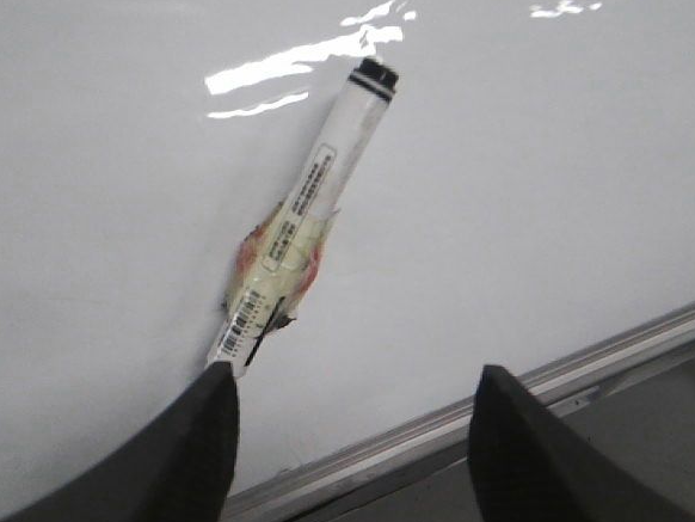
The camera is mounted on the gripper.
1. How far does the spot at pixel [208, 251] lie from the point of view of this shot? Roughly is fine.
It's about 21 cm away.
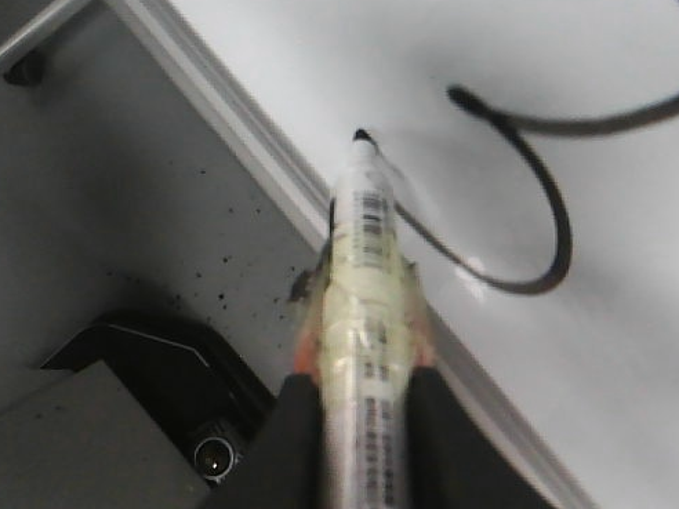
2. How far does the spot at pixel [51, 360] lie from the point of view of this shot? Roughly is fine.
It's about 94 cm away.
